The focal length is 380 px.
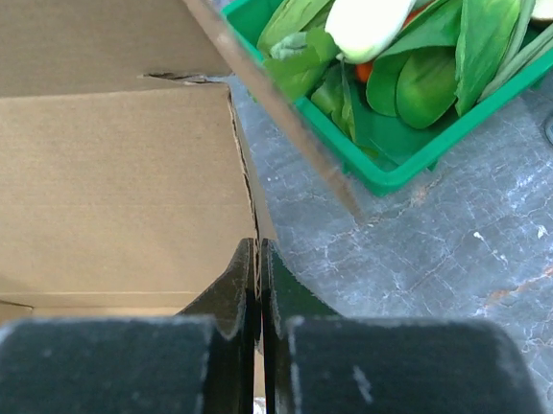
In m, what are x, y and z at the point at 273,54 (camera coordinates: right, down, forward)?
(-0.003, -0.132, 0.322)

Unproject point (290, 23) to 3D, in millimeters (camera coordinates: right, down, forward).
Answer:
(13, -178, 360)

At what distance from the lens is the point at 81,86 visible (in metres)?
0.123

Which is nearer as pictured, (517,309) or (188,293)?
(188,293)

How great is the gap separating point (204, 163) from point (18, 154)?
0.078 meters

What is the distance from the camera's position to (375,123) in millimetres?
359

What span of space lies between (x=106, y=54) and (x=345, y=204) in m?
0.252

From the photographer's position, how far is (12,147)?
0.484 ft

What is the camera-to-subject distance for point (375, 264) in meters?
0.316

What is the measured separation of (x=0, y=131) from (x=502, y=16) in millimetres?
359

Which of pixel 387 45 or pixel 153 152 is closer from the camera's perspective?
pixel 153 152

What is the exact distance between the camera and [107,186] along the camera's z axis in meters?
0.166

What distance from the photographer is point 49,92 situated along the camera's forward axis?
0.125 metres

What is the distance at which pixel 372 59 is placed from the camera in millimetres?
336

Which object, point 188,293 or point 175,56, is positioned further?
point 188,293

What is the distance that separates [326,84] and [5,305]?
0.317 m

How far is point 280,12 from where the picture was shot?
0.367 m

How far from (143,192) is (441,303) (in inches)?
9.58

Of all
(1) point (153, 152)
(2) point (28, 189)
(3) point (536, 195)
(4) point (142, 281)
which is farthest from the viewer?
(3) point (536, 195)

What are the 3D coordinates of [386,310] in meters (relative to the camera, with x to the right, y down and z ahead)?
(0.087, 0.082, 0.301)

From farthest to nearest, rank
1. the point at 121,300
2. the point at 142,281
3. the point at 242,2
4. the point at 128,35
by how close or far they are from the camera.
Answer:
the point at 242,2
the point at 121,300
the point at 142,281
the point at 128,35

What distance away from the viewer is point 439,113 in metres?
0.317

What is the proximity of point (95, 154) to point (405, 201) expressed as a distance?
0.261 m
